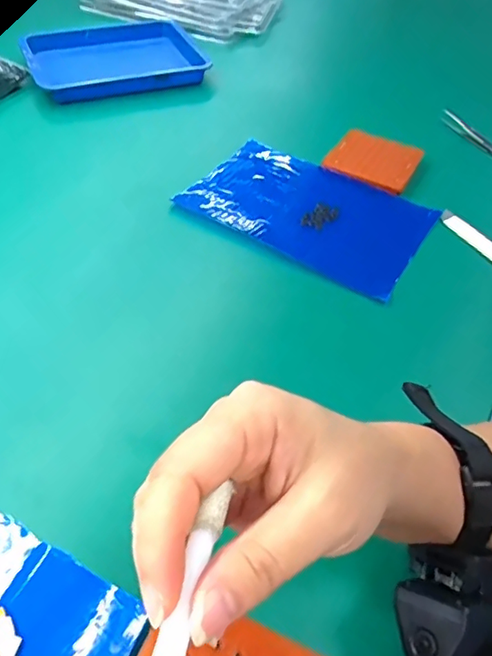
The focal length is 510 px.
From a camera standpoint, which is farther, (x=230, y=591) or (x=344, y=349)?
(x=344, y=349)

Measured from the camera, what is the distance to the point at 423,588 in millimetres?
230

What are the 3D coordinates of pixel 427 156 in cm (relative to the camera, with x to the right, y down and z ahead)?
(26.6, -25.1, 73.5)

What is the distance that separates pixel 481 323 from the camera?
0.423 meters

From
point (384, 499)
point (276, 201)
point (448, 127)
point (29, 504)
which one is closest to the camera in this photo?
point (384, 499)

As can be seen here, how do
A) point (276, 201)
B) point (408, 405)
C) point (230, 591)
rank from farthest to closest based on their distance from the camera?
point (276, 201), point (408, 405), point (230, 591)

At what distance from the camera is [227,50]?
770 millimetres

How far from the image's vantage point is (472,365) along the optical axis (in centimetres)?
40.4

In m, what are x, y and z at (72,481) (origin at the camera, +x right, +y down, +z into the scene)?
(-0.104, 0.093, 0.319)

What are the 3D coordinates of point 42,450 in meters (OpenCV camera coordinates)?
(-0.127, 0.076, 0.331)

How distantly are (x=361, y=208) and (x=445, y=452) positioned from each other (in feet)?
0.989

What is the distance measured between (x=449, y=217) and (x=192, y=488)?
16.82 inches

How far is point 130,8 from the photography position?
781 mm

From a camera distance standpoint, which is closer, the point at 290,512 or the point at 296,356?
the point at 290,512

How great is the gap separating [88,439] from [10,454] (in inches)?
1.81

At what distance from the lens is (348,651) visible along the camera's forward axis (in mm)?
267

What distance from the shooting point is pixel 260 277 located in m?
0.445

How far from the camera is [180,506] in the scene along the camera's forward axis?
0.501 ft

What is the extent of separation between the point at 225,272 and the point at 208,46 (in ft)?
1.595

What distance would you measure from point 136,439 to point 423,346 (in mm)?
236

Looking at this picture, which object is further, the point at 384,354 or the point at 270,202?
the point at 270,202

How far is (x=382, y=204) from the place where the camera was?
1.617 ft

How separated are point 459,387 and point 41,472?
0.999ft
